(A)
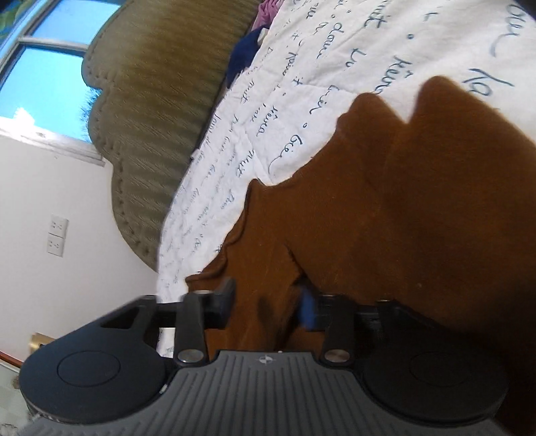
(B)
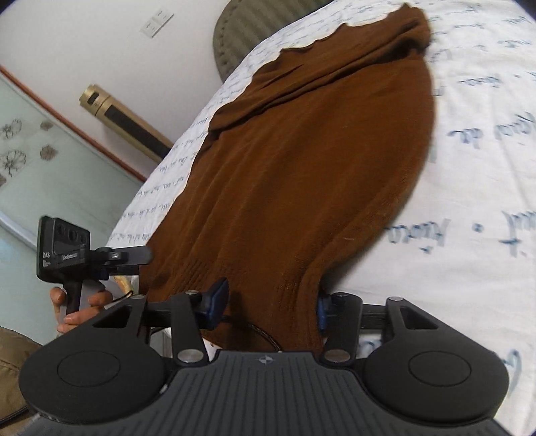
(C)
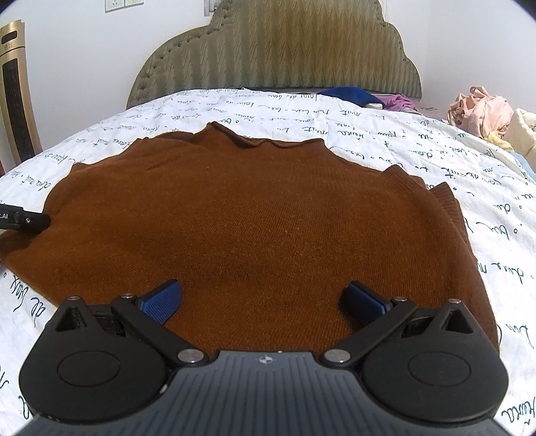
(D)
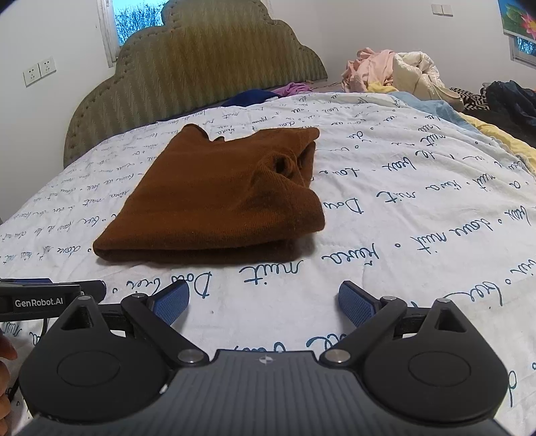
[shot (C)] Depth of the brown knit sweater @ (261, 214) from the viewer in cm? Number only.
19.0
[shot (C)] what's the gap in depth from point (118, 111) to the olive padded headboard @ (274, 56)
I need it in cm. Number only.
14.5
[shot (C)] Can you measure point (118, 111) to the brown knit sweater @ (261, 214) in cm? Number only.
105.5
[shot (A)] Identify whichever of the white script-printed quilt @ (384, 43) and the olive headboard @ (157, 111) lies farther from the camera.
olive headboard
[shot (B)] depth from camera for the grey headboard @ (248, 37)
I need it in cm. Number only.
100.7
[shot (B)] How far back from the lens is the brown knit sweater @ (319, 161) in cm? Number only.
20.2
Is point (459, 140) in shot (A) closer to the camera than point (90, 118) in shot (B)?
Yep.
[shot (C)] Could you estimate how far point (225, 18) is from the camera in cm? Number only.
81.5
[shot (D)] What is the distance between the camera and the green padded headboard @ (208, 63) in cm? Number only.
121.3
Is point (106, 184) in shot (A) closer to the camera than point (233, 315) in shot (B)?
Nope.
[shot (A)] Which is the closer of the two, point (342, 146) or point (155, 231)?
point (342, 146)
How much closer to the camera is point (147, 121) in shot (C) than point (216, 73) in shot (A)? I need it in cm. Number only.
67.6
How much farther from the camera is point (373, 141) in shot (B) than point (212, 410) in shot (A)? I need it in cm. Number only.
13.4
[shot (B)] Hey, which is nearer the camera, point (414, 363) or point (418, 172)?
point (414, 363)
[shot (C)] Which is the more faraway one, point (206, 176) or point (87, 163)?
point (87, 163)
